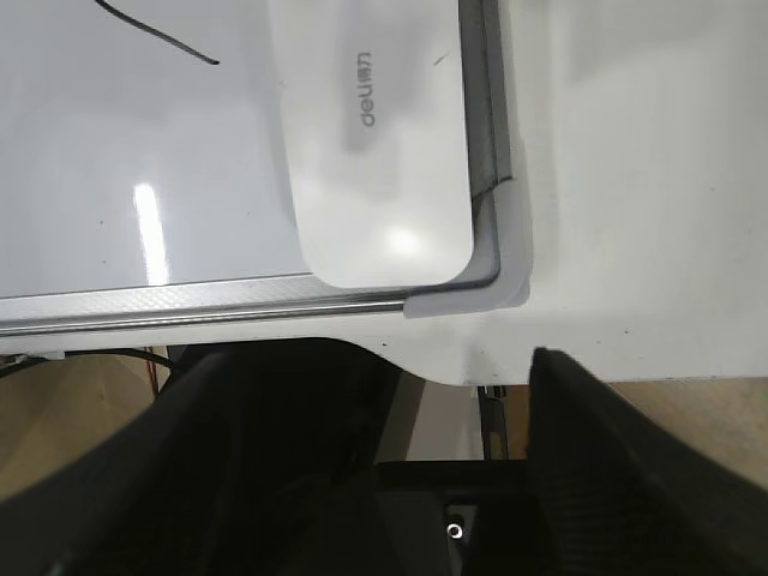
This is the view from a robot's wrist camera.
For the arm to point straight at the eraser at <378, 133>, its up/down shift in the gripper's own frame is 3.4 cm up.
